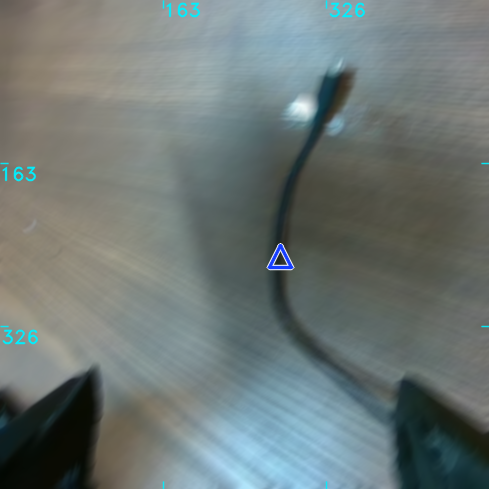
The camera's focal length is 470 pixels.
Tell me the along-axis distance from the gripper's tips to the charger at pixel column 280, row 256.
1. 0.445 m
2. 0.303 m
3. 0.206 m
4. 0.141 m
3
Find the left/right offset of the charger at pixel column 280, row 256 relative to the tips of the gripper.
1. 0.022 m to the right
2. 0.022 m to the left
1
